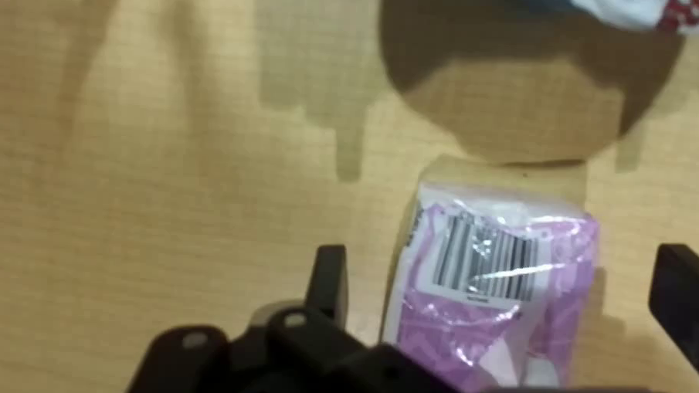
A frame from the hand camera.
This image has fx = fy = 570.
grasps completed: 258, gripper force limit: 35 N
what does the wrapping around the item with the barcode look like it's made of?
Shiny, clear-looking plastic
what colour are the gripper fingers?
The gripper fingers are black.
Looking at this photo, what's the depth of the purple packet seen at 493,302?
About 17.8cm
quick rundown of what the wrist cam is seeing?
A pink-purple and white packet with a barcode sits on a light wood-look surface, between black gripper parts at the lower left and right edge. Part of a white item with red and blue areas shows at the top right. Several shadows fall across the surface, and the image is a bit blurry.
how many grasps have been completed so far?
258 grasps
